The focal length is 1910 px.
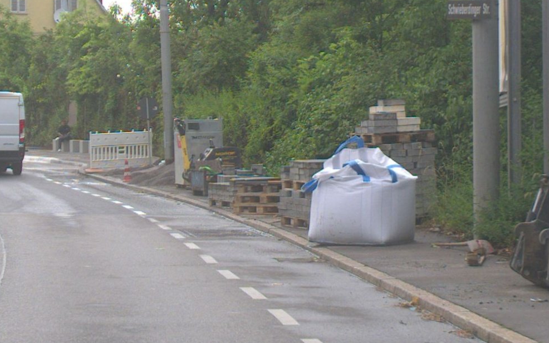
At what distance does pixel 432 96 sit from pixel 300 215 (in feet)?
8.94

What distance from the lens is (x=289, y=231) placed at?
24.3m

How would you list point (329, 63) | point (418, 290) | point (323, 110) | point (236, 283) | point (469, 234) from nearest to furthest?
point (418, 290) < point (236, 283) < point (469, 234) < point (323, 110) < point (329, 63)

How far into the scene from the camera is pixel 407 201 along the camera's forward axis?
68.8 ft

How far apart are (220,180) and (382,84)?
7.68 metres

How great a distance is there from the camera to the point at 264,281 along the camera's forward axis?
17.7m

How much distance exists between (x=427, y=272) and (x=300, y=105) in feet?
62.4

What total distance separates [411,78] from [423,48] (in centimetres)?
57

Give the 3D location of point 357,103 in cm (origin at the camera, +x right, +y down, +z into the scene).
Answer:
(126, -103, 2925)

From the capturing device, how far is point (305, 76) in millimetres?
36682

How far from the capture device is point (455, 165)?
1000 inches

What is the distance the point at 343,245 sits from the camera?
69.8 feet

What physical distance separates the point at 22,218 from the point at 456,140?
684cm

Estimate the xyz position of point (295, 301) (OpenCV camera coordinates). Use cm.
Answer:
(17, 106, 1580)

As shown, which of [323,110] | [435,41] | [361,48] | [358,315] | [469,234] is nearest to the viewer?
[358,315]

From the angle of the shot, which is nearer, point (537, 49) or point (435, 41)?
point (537, 49)

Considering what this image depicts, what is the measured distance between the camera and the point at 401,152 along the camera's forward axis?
79.6ft

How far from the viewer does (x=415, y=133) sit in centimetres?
2425

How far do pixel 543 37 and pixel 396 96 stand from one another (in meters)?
5.93

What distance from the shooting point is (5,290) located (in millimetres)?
16407

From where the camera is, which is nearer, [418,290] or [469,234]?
[418,290]

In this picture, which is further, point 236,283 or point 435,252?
point 435,252

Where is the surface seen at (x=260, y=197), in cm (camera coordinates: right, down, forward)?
(-20, 38, 2876)
